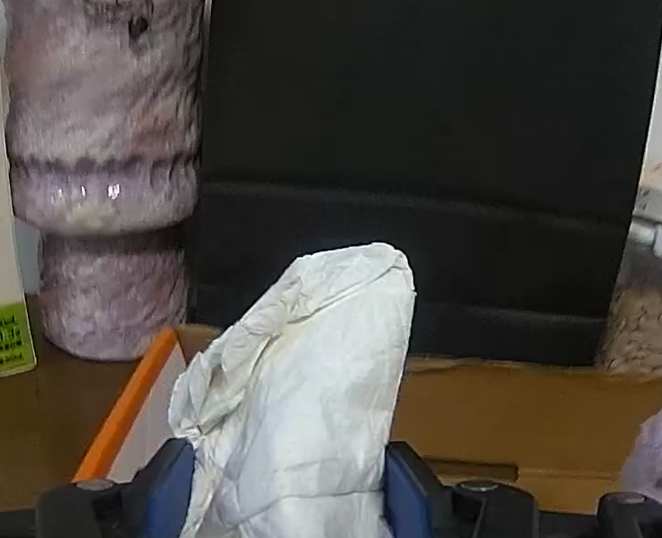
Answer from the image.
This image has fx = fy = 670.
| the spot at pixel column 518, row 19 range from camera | 0.336 meters. |
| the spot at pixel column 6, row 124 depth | 0.356 meters. |
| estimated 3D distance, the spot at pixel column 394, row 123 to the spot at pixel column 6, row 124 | 0.224 meters. |
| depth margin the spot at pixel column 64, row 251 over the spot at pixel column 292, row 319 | 0.241 meters. |
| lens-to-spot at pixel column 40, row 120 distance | 0.348 meters. |
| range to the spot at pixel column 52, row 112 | 0.345 meters. |
